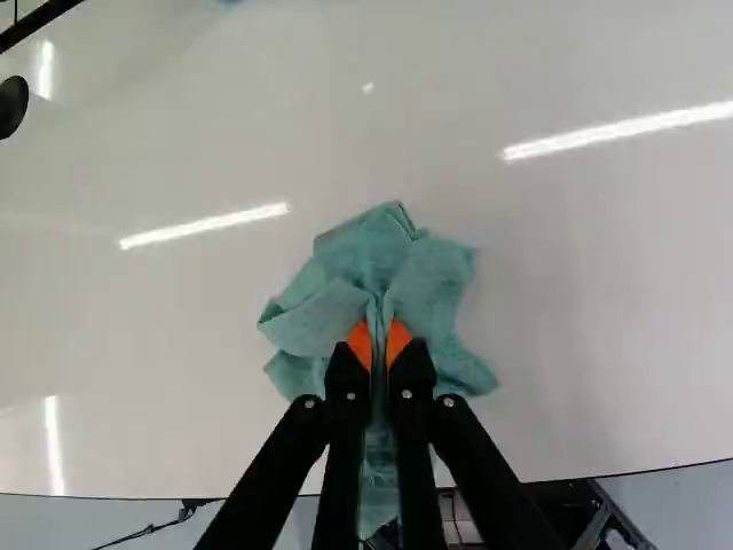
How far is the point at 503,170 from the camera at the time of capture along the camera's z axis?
0.670 ft

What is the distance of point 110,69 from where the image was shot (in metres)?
0.281

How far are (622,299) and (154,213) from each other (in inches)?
15.79

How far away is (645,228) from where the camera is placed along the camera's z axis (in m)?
0.184

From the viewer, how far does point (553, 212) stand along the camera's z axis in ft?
0.644

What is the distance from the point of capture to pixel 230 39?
254 millimetres

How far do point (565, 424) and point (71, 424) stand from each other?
45.9 cm

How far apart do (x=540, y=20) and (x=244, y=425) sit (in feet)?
1.333

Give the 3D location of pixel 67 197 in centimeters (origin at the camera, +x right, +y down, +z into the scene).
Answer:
(-33.5, -9.5, 28.5)

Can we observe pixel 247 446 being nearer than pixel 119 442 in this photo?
Yes

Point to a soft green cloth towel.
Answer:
(430, 288)

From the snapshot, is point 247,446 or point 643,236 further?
point 247,446

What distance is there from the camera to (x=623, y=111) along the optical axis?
0.189m

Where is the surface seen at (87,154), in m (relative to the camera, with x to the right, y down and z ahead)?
(-0.308, -0.140, 0.282)

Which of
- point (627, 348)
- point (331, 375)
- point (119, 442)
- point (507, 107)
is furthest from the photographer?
point (119, 442)

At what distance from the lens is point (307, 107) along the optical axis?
23.7cm

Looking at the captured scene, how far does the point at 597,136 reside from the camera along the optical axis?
0.192m

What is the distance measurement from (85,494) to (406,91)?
0.500 m
